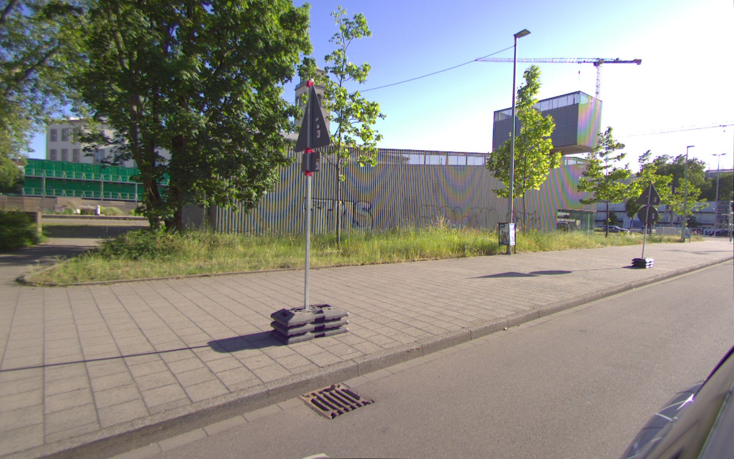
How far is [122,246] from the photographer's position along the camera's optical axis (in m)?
9.87

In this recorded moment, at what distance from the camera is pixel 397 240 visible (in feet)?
44.1

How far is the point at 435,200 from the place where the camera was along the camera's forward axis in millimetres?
25170

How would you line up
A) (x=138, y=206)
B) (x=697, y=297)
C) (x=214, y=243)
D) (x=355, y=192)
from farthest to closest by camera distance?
1. (x=355, y=192)
2. (x=214, y=243)
3. (x=138, y=206)
4. (x=697, y=297)

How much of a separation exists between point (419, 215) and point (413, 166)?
3.04m

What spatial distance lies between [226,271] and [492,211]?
78.5 ft

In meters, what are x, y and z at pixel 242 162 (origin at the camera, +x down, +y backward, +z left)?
(-1.72, -10.80, 3.39)

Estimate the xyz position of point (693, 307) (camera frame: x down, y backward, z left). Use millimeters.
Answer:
(1509, -7202, -6285)

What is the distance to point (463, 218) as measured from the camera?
1054 inches

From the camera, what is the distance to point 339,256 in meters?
11.6

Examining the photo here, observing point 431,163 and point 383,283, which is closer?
point 383,283

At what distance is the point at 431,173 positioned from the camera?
81.6 ft

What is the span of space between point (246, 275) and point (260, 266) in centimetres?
100

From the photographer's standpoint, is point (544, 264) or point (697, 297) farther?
point (544, 264)

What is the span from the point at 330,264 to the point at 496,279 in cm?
426

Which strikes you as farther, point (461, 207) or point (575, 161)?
point (575, 161)

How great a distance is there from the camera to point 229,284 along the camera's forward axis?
7277 millimetres

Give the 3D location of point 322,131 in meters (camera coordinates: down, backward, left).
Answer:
(-1.06, -4.45, 0.47)

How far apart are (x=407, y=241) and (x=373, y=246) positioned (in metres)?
1.21

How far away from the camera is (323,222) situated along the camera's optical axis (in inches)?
806

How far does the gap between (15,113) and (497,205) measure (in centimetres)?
3147

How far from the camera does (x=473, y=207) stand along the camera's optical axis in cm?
2730

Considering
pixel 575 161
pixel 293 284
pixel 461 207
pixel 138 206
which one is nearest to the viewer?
pixel 293 284
